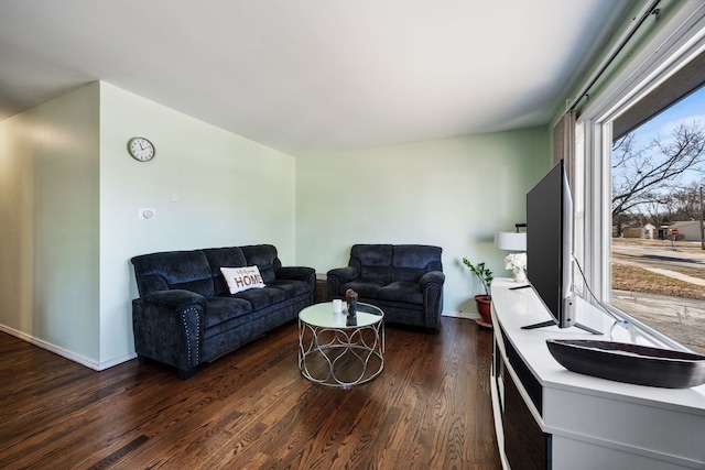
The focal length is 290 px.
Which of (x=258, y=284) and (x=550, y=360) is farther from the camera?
(x=258, y=284)

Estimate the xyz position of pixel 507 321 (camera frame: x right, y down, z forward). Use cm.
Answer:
(79, 44, 147)

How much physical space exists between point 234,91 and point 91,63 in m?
0.97

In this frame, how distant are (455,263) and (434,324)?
1064 millimetres

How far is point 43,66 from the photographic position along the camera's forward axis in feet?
7.15

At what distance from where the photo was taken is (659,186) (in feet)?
4.98

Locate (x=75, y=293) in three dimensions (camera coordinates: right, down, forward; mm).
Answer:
(-2474, 521, 2584)

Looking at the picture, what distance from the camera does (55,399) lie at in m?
2.00

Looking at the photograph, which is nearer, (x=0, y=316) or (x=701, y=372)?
(x=701, y=372)

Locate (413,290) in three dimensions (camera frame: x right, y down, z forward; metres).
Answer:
(0.70, 0.63, 3.30)

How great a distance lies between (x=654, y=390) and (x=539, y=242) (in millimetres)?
927

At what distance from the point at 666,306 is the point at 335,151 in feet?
13.1

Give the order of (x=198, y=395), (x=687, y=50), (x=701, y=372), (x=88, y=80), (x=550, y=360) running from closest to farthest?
(x=701, y=372)
(x=550, y=360)
(x=687, y=50)
(x=198, y=395)
(x=88, y=80)

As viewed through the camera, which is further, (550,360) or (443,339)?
(443,339)

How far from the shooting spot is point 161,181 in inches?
114

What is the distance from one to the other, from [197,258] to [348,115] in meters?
2.19

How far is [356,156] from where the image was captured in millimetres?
4465

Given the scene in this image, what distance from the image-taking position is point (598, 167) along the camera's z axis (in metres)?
2.12

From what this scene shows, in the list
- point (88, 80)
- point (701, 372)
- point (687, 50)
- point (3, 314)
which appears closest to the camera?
point (701, 372)

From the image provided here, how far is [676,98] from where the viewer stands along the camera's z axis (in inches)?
56.5

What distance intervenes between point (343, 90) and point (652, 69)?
6.52 feet

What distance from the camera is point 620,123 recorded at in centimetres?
193

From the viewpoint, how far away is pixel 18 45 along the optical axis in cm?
192
